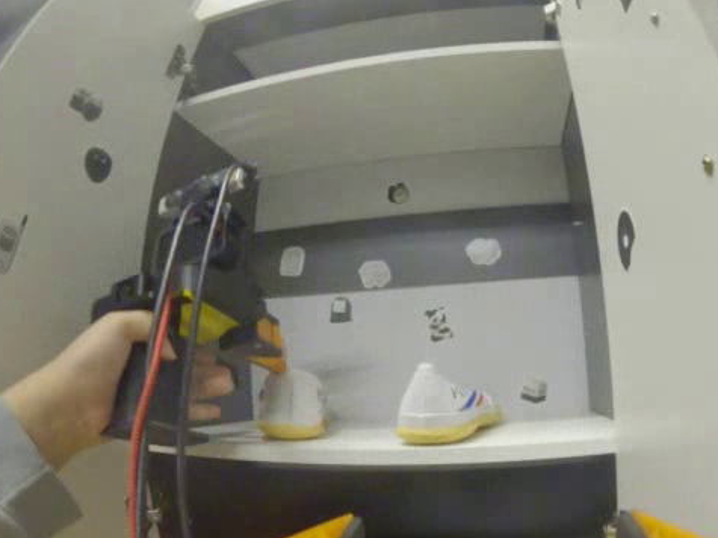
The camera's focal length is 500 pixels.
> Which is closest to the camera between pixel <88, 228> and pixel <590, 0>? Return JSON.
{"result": "pixel <590, 0>"}
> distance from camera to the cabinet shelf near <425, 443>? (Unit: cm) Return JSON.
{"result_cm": 38.1}
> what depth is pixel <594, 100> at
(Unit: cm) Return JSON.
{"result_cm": 33.5}
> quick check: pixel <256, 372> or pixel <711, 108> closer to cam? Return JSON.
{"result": "pixel <711, 108>"}
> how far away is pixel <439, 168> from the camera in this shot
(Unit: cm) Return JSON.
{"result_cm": 72.9}
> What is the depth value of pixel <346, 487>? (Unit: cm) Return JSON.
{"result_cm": 61.8}
